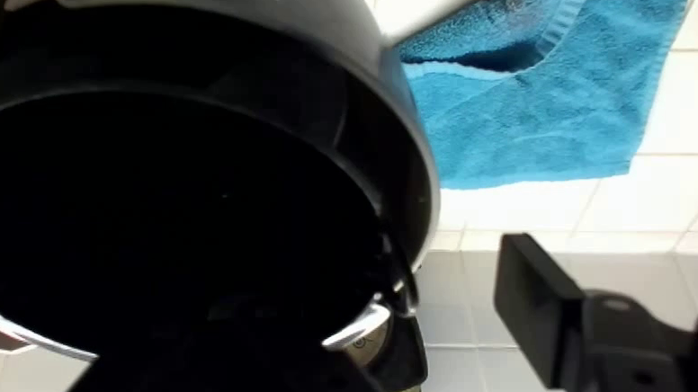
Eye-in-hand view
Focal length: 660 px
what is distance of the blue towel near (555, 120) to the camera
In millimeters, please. The camera is 561mm from the blue towel near (555, 120).
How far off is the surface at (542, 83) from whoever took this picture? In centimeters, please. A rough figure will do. 53cm from the camera.
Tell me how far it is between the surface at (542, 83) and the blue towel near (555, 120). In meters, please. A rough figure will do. About 0.04m apart.
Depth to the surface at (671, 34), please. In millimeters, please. Somewhere near 500mm.
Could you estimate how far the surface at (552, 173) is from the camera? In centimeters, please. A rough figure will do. Estimated at 61cm.
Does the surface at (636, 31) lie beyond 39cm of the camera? Yes.
